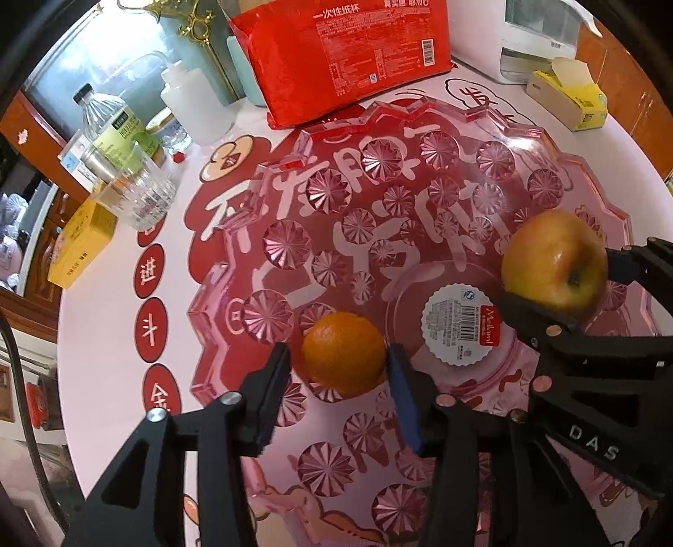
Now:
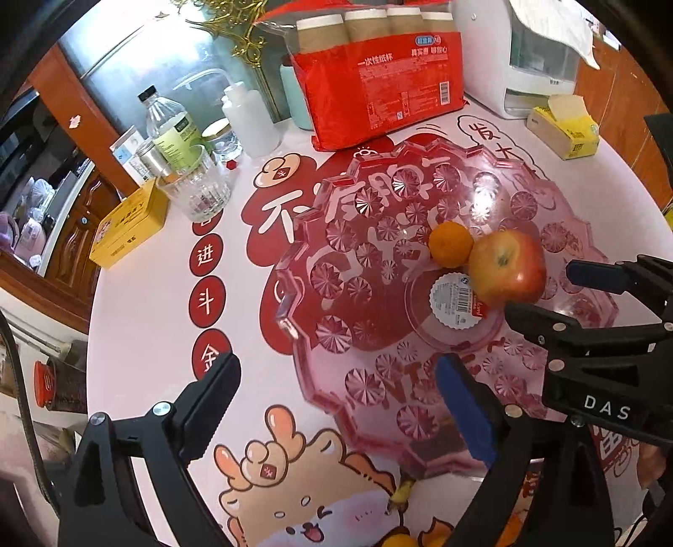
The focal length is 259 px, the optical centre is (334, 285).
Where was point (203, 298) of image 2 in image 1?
[147, 325]
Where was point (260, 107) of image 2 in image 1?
[205, 87]
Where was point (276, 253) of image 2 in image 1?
hidden
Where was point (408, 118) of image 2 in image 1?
[384, 81]
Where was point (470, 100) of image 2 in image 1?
[459, 63]
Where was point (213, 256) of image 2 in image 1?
[155, 273]
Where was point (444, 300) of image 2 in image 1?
[441, 325]
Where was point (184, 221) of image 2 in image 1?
[129, 231]
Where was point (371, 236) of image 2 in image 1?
[337, 236]
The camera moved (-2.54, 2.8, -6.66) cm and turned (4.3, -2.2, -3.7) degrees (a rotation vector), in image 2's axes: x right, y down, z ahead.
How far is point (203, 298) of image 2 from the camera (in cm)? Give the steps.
Same point in image 1: (147, 325)
Lens distortion: too large to triangulate
Depth: about 27.2 cm
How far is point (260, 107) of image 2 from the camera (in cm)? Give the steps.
Same point in image 1: (205, 87)
Lens distortion: too large to triangulate
Depth: about 30.9 cm
